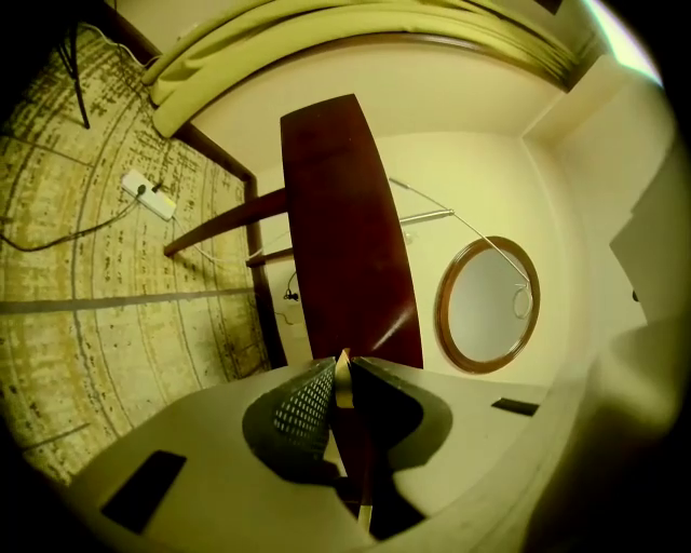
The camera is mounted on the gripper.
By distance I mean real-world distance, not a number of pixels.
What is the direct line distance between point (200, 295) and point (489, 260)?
1449 millimeters
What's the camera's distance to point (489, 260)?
730 millimeters
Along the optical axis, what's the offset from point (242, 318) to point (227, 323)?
-106 millimeters
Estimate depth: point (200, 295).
567 millimeters
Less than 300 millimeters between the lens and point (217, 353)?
Nope
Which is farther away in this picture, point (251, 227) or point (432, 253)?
Point (251, 227)
